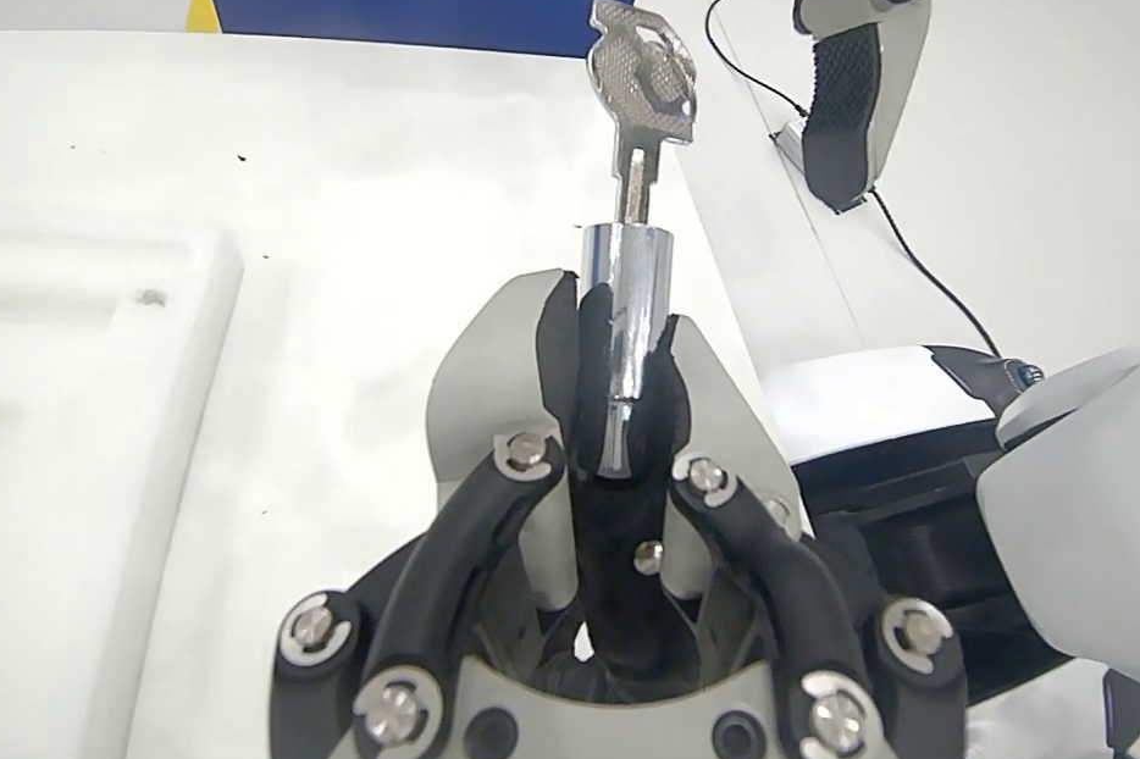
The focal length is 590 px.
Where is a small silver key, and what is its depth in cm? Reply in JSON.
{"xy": [638, 64], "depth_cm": 12.1}
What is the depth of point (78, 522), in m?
0.26
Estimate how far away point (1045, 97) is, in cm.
222.4
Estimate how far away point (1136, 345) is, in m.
0.40
